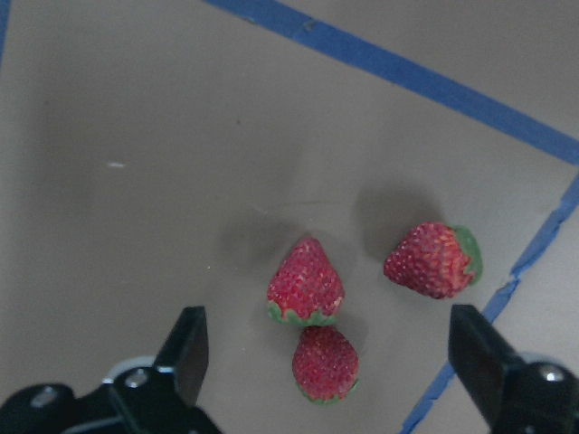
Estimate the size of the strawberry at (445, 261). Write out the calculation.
Real size ≈ 3.4 cm
Edge pixels: (401, 242), (480, 276)
Size in the image = √((480 − 401)² + (276 − 242)²) = 86 px
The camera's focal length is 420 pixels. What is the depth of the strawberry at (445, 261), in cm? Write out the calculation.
Distance from the camera = focal length × real size / size in the image = 420 × 3.4 / 86 = 16.6 cm
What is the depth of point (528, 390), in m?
0.095
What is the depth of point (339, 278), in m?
0.179
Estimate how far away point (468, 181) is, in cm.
18.1
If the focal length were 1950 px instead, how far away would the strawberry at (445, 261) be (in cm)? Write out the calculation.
Distance from the camera = focal length × real size / size in the image = 1950 × 3.4 / 86 = 77.1 cm
